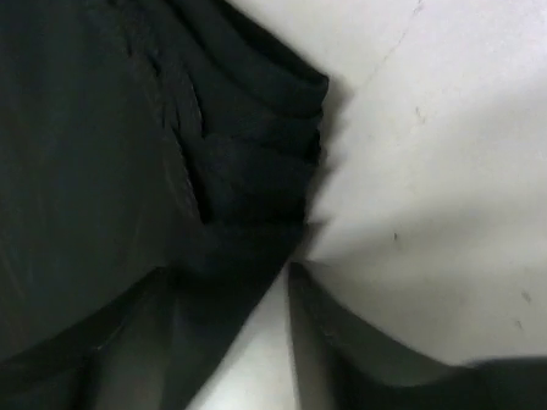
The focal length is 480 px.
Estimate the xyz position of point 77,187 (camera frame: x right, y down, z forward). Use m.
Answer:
(-0.091, -0.008, 0.219)

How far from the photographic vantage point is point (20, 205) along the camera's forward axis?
0.912 ft

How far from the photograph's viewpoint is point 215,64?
140 millimetres

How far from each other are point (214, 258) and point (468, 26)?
3.58 inches

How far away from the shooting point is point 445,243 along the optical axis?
11.7 cm

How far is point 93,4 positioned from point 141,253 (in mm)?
96

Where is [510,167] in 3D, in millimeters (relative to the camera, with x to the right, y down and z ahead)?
(49, -8, 103)

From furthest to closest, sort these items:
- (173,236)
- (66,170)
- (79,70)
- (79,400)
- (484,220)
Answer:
(66,170) → (79,70) → (173,236) → (484,220) → (79,400)

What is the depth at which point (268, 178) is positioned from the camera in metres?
0.133

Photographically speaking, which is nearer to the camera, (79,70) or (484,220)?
(484,220)

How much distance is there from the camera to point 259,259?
14.6 cm

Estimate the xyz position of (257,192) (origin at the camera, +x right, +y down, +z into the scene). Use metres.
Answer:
(-0.005, -0.004, 0.135)

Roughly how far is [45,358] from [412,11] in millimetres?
102

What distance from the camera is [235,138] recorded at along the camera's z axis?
0.135 meters

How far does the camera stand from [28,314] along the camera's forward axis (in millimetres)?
309

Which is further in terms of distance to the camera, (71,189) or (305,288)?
(71,189)

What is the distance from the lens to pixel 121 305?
106 mm

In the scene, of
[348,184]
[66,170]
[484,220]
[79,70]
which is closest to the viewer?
[484,220]

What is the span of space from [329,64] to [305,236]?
5.0cm

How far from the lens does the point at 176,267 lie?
163mm

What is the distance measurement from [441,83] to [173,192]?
91 mm

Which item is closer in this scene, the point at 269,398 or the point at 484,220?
the point at 484,220

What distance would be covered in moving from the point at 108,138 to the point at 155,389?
11.1cm
